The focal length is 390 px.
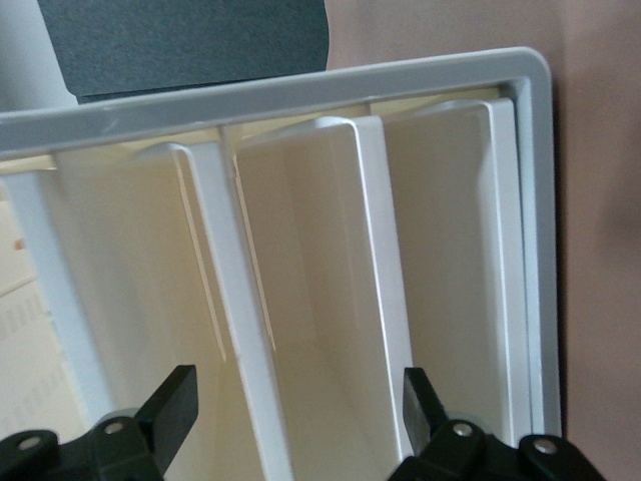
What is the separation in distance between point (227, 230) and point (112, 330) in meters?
0.077

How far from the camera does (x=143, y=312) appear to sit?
0.228 meters

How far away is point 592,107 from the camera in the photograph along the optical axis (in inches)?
6.23

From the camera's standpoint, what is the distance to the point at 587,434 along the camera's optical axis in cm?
19.3

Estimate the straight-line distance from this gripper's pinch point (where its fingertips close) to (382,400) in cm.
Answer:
6.1

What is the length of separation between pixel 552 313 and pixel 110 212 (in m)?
0.235

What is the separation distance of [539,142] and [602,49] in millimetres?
40

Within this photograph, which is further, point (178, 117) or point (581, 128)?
point (581, 128)

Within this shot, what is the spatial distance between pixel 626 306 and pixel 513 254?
0.050 m

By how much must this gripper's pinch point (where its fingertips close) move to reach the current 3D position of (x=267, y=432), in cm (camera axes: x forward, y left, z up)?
(1.1, 1.5, -2.3)

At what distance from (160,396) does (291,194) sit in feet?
1.205

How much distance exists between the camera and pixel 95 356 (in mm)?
155

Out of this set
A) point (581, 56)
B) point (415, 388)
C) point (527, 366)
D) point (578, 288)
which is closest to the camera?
point (415, 388)

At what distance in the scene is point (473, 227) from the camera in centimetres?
21.8

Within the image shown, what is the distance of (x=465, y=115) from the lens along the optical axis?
0.193 metres

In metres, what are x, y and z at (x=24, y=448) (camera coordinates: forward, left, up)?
(0.096, 0.074, -0.051)

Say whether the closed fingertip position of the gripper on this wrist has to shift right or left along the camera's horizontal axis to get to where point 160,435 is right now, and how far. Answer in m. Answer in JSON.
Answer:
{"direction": "left", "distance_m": 0.040}

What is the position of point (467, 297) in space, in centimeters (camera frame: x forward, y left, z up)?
(24.1, -8.9, -3.2)

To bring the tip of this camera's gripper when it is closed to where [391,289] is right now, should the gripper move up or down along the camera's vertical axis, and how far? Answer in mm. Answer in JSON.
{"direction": "up", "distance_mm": 42}

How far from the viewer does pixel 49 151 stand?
0.460 feet

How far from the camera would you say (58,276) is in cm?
14.7

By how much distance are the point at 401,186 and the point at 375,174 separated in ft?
0.464

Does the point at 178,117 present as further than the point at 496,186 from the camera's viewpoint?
No

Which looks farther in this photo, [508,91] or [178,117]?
[508,91]

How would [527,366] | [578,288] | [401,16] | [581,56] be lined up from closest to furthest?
[581,56], [578,288], [527,366], [401,16]

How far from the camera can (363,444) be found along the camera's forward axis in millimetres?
343

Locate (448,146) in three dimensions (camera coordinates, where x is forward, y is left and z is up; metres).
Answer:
(0.228, -0.073, 0.058)
